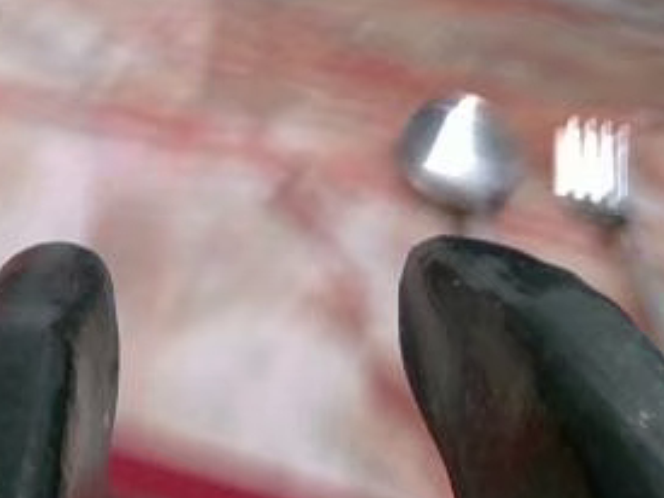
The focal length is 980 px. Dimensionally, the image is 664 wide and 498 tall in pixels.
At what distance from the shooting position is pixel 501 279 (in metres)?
0.09

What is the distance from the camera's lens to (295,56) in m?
0.47

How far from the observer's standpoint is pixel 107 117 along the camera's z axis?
35.0cm

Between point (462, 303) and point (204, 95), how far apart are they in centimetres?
31.6

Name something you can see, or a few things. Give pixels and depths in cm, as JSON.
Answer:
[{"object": "spoon", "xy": [459, 148], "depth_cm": 34.8}]

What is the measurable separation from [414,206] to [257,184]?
2.19 inches

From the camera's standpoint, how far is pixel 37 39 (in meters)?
0.40

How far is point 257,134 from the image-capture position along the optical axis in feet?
1.22

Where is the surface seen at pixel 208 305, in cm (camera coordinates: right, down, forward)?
(-3.4, 1.6, 26.5)

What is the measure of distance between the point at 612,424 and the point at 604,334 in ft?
0.03

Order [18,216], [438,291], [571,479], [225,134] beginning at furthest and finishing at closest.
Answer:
[225,134] → [18,216] → [438,291] → [571,479]

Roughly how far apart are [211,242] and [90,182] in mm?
47

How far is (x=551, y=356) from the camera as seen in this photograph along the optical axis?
2.99 inches

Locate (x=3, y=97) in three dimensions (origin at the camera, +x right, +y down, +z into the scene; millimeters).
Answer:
(-120, -55, 343)

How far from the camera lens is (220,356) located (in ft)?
0.82

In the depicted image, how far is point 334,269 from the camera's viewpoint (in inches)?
11.72

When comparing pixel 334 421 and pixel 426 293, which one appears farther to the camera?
pixel 334 421

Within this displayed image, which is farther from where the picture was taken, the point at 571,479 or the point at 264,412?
the point at 264,412
